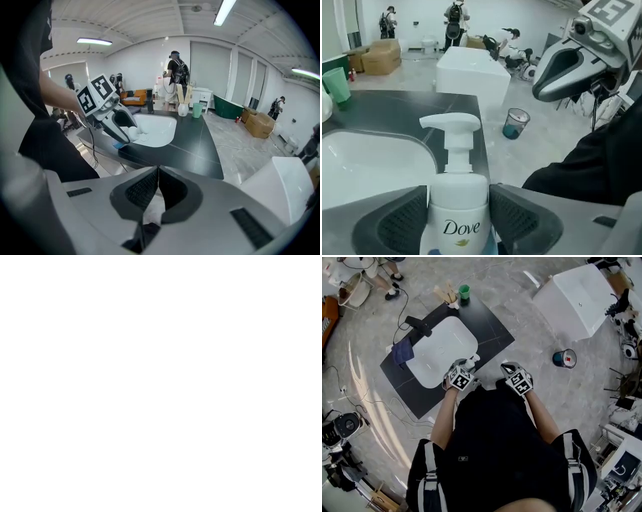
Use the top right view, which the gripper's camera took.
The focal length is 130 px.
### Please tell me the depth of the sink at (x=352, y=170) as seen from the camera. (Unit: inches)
7.1 inches

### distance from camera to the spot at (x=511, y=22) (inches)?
128.7 inches

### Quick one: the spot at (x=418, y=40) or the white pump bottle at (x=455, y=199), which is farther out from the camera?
the spot at (x=418, y=40)

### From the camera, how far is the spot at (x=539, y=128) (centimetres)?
162.6 centimetres

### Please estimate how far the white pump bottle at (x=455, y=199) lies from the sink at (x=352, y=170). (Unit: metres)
0.283 metres

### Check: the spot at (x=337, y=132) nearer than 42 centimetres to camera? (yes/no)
yes

